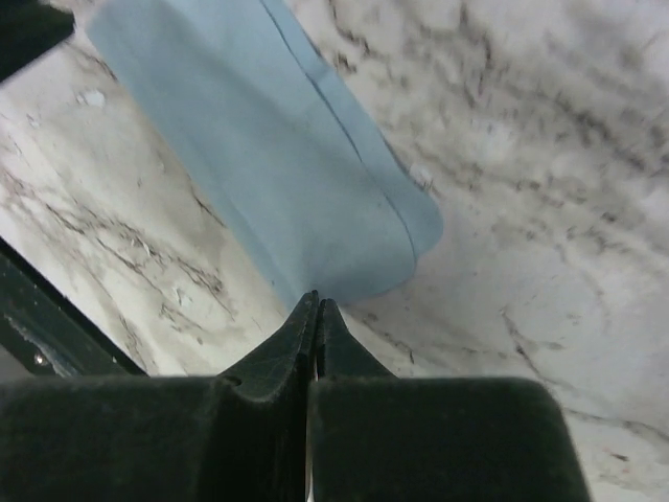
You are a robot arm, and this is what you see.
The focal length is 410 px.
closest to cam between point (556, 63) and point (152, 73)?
The closer one is point (556, 63).
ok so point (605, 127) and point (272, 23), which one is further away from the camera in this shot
Point (272, 23) is the more distant one.
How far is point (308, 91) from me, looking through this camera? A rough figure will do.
5 inches or so.
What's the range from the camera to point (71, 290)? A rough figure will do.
Depth: 10 inches.
